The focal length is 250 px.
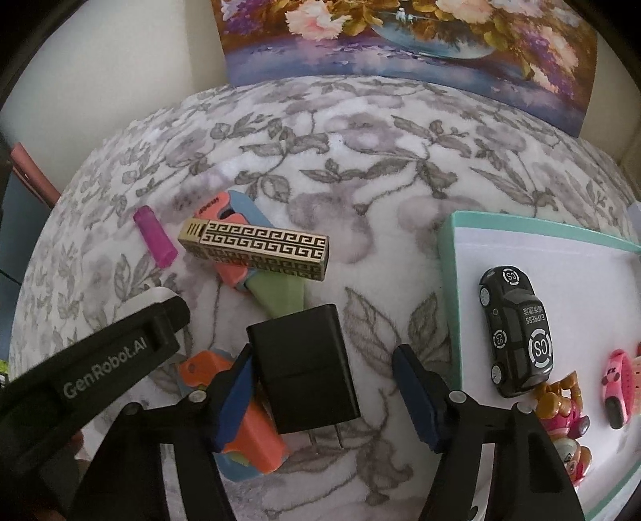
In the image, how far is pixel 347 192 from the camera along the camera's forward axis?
163mm

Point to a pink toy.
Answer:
(617, 382)

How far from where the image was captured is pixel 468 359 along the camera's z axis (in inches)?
4.37

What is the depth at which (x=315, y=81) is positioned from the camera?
0.833 ft

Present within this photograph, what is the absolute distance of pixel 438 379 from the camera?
0.079m

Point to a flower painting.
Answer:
[400,44]

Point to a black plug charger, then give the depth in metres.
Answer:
(307, 367), 0.096 metres

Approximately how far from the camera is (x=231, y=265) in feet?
0.429

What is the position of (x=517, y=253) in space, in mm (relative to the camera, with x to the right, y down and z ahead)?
(129, -19, 127)

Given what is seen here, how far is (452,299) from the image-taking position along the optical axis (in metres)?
0.110

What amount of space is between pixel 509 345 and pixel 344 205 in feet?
0.429

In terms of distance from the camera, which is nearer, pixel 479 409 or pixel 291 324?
pixel 479 409

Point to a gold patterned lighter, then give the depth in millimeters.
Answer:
(254, 249), 111 millimeters

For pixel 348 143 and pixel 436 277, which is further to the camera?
pixel 348 143

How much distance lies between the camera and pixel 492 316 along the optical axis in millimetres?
108

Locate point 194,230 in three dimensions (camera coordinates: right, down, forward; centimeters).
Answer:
(-6.9, -2.8, 11.6)

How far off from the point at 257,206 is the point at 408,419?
0.166m

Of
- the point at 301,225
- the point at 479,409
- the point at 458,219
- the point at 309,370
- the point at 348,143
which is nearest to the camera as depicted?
the point at 479,409

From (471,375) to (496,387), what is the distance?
0.74 inches

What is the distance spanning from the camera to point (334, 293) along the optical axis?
0.450 feet

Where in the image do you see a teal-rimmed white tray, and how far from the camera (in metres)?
[448, 277], 0.118 metres

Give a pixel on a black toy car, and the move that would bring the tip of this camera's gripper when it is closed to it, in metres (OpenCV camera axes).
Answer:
[517,331], offset (0.091, -0.013, -0.039)

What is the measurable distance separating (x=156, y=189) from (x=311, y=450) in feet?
0.881
